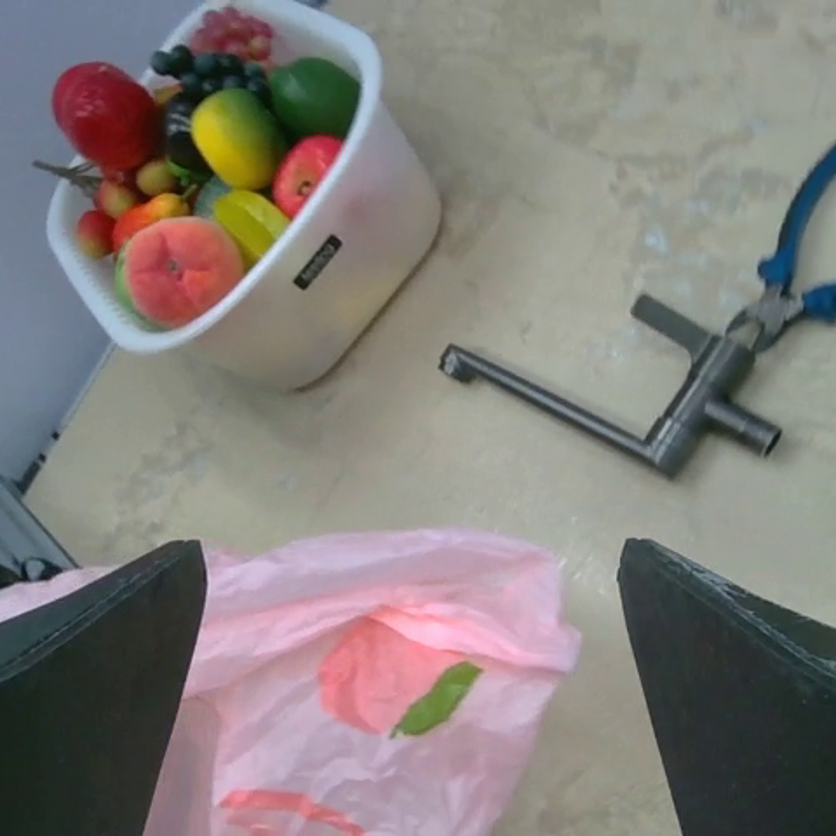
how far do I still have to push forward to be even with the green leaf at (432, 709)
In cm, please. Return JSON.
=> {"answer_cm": 1.4}
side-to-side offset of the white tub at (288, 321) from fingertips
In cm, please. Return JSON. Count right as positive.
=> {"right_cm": -9.4}
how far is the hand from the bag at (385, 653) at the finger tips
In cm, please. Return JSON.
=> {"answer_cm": 11.0}
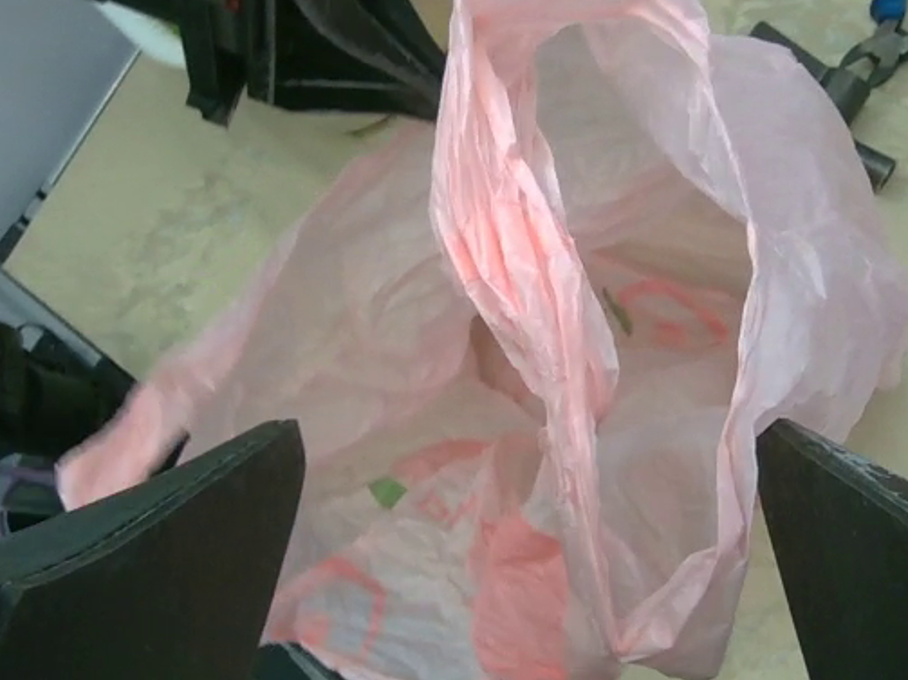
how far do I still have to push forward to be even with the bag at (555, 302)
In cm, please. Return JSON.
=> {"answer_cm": 1.5}
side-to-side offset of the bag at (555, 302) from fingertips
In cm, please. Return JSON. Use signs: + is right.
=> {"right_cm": 0.6}
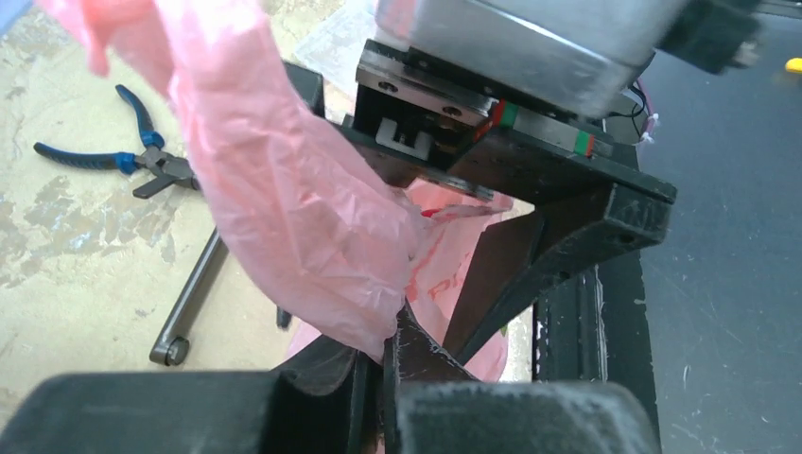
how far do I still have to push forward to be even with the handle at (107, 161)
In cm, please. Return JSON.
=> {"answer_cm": 26.2}
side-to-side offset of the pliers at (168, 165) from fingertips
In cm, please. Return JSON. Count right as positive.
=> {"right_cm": -24.5}
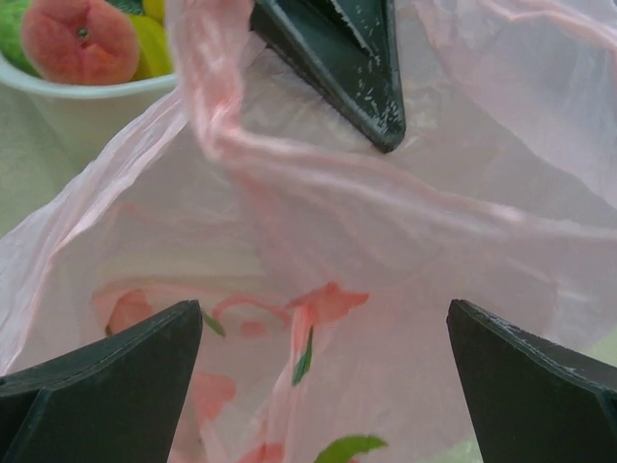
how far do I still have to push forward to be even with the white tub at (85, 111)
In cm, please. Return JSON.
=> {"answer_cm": 22.4}
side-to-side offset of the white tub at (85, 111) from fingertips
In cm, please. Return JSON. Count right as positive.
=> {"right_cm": -19.4}
